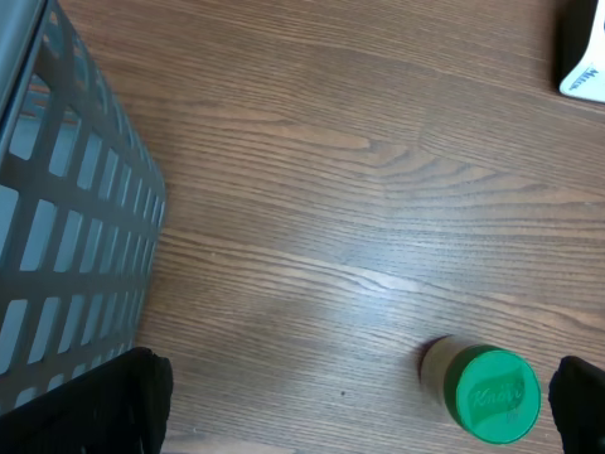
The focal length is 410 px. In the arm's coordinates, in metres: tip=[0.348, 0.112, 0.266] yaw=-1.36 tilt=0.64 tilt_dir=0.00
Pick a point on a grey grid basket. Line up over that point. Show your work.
Grey grid basket: at (58, 203)
Where the gripper would land: (308, 316)
Gap right in the picture ≈ -0.103 m
Gap up in the picture ≈ 0.052 m
Picture right, in the arm's axes = (cos(yaw), sin(yaw)) = (cos(-1.36), sin(-1.36)) = (0.209, -0.978)
Picture up, in the arm's axes = (-sin(yaw), cos(yaw)) = (0.978, 0.209)
Move = gap right × picture right + gap up × picture up = -0.103 × (0.209, -0.978) + 0.052 × (0.978, 0.209) = (0.029, 0.112) m
Goal = tip + move = (0.348, 0.112) + (0.029, 0.112) = (0.377, 0.224) m
Length of the move = √(0.029² + 0.112²) = 0.116 m
Lined up before moving (within 0.02 m)? 0.116 ≥ 0.02, so no
